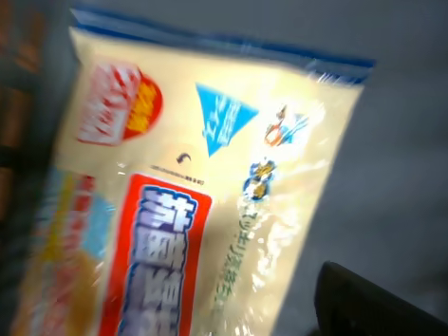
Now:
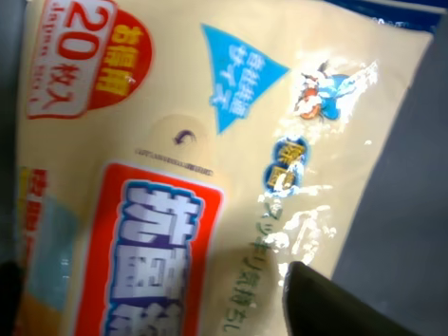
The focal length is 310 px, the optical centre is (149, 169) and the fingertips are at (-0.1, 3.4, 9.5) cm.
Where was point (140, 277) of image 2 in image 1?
[152, 250]
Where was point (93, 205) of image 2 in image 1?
[121, 200]
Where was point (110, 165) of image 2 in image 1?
[133, 175]
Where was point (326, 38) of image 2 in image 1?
[284, 90]
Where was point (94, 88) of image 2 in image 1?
[126, 126]
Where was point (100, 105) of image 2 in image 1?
[128, 137]
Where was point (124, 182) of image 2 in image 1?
[142, 186]
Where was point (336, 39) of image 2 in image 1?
[292, 90]
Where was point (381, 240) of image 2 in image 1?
[336, 235]
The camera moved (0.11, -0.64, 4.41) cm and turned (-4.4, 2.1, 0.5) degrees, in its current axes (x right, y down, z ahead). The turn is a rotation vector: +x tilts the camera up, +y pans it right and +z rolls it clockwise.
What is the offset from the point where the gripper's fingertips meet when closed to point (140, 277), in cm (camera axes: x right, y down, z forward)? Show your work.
Match in image 1: (152, 250)
Lens distortion: small
With the camera's turn undone = (152, 250) rotated by (4.4, -2.1, -0.5) degrees = (141, 225)
Shift in y = 225 - 277 = -52 px
Pixels from centre = 225 - 169 = 56 px
Depth = (focal length * move down - pixels from centre * move ahead) / shift = (310 * (-0.64) - 56 * 4.41) / (-52) = (-198.4 - 246.96) / (-52) = -445.36 / (-52) = 8.6 cm
Right of the camera = (x - centre x) * depth / focal length = (140 - 149) * 8.6 / 310 = -0.2 cm
Down from the camera = (y - centre y) * depth / focal length = (277 - 169) * 8.6 / 310 = 3.0 cm
From the fingertips = (right, down, depth) - fingertips = (-0.2, 3.0, 8.6) - (-0.1, 3.4, 9.5) = (-0.1, -0.4, -0.9) cm
If I closed now, would that point be between the fingertips? yes
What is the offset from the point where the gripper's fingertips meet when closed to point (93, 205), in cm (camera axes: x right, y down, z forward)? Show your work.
Match in image 1: (121, 200)
Lens distortion: small
With the camera's turn undone = (121, 200) rotated by (4.4, -2.1, -0.5) degrees = (110, 176)
Shift in y = 176 - 205 = -29 px
Pixels from centre = 176 - 169 = 7 px
Depth = (focal length * move down - pixels from centre * move ahead) / shift = (310 * (-0.64) - 7 * 4.41) / (-29) = (-198.4 - 30.87) / (-29) = -229.27 / (-29) = 7.9 cm
Right of the camera = (x - centre x) * depth / focal length = (93 - 149) * 7.9 / 310 = -1.4 cm
Down from the camera = (y - centre y) * depth / focal length = (205 - 169) * 7.9 / 310 = 0.9 cm
From the fingertips = (right, down, depth) - fingertips = (-1.4, 0.9, 7.9) - (-0.1, 3.4, 9.5) = (-1.3, -2.5, -1.6) cm
If I closed now, would that point be between the fingertips? no
